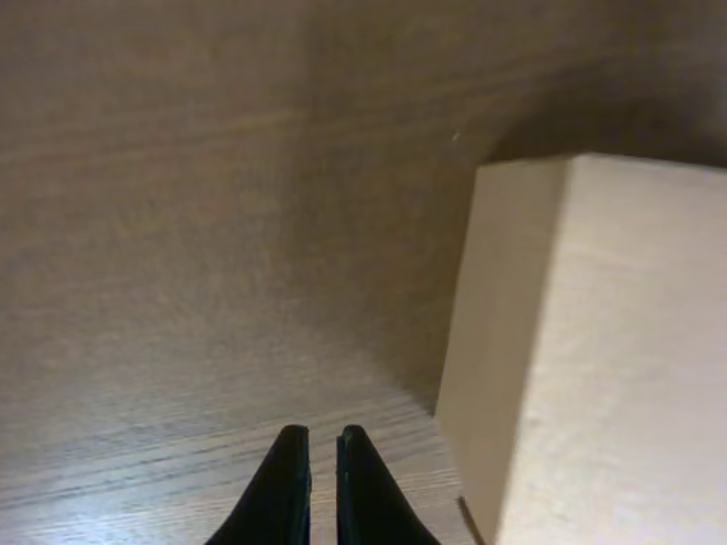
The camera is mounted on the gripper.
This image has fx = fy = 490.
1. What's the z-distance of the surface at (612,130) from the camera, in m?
0.247
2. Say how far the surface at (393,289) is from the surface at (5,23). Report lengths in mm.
231
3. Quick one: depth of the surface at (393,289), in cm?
25.5
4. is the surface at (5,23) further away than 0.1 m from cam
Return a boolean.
true
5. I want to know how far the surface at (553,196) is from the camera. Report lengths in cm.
15.9
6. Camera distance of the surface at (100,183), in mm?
239
